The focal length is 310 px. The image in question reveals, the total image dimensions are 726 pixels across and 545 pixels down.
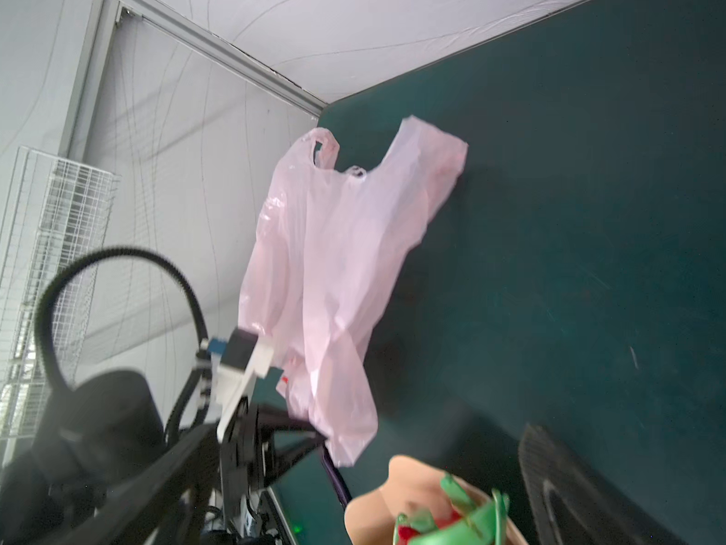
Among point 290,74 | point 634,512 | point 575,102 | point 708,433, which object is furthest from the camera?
point 290,74

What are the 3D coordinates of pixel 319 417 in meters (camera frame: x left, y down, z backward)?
(0.043, 0.134, -0.310)

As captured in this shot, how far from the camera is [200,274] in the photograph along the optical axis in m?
0.671

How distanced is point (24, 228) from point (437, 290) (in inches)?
25.25

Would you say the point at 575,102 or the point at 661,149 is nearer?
the point at 661,149

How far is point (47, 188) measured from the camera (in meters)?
0.496

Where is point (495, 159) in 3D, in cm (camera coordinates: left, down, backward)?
(-15.0, -11.9, -34.4)

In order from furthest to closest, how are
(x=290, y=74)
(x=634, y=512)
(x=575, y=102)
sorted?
1. (x=290, y=74)
2. (x=575, y=102)
3. (x=634, y=512)

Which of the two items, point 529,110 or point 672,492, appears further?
point 529,110

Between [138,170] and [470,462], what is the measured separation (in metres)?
0.687

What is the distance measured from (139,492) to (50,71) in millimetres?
690

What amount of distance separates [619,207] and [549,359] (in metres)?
0.129

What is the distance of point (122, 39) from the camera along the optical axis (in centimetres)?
52.6

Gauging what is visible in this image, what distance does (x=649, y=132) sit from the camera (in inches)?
9.49

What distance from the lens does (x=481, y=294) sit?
12.88 inches

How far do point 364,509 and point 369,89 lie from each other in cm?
61.9

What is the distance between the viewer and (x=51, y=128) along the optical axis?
0.490 meters

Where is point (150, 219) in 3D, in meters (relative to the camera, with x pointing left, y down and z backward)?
(0.412, -0.097, -0.600)

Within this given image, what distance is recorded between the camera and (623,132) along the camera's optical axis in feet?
0.838

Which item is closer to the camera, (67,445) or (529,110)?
(67,445)

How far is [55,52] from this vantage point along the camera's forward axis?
47.7cm

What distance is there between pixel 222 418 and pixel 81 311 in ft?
1.560

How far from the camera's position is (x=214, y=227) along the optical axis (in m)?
0.666
